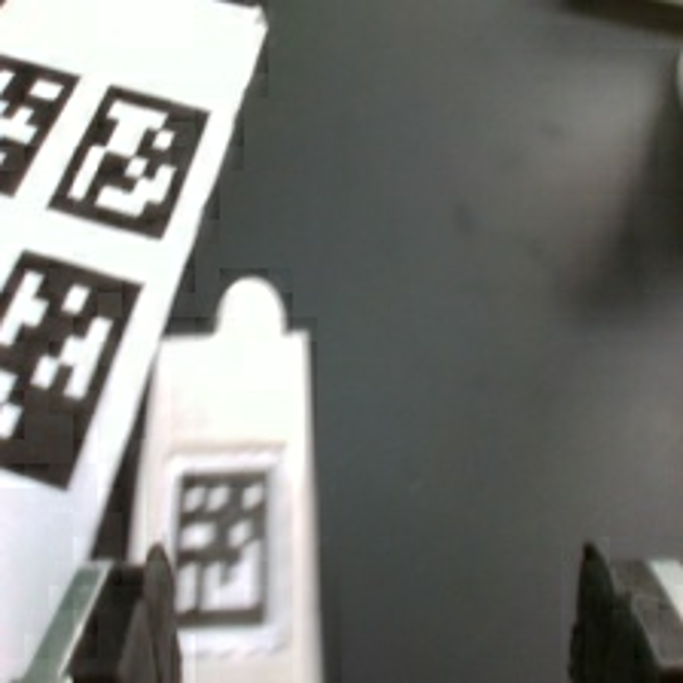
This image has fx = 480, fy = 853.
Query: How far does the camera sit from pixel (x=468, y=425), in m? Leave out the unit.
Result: 0.149
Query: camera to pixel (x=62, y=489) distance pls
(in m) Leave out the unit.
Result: 0.139
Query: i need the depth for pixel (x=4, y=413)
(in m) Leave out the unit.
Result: 0.149
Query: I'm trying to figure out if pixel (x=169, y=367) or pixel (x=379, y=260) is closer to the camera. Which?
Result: pixel (x=169, y=367)
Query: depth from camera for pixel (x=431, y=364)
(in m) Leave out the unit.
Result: 0.158
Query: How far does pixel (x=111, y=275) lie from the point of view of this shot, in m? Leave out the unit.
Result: 0.171
